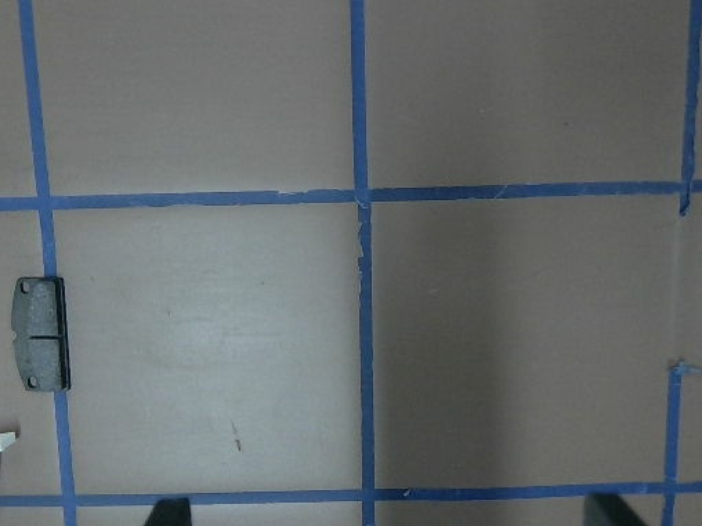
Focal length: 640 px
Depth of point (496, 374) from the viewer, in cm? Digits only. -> 50.4
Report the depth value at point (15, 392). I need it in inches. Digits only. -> 19.6
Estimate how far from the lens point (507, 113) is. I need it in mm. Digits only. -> 481
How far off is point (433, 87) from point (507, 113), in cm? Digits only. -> 5.9
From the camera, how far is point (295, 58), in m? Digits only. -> 0.473
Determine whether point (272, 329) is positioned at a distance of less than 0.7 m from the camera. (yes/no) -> Yes
